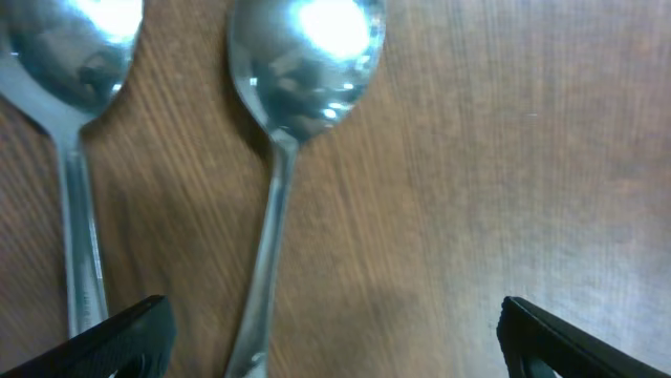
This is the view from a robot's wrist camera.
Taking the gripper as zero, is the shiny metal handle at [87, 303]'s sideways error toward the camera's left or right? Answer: Left
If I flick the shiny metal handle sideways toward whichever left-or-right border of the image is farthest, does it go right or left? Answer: Right
